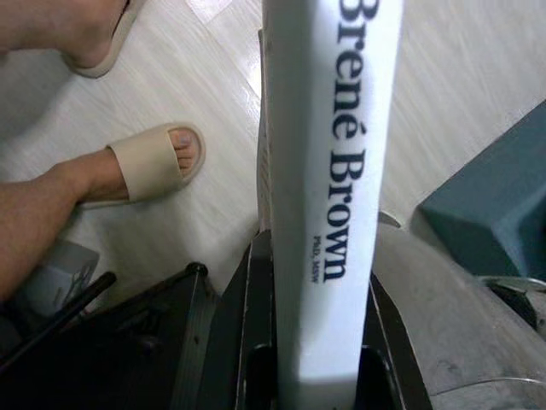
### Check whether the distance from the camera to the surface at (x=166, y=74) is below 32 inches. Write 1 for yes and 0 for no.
1

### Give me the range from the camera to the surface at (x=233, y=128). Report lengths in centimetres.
Roughly 61.5 centimetres from the viewpoint.

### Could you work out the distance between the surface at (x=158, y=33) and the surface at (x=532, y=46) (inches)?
Looks like 27.1 inches.

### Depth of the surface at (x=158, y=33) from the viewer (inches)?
22.4 inches from the camera.

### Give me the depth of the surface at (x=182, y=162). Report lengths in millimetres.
About 583 millimetres from the camera.

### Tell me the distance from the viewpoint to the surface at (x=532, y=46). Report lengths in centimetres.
About 65.9 centimetres.

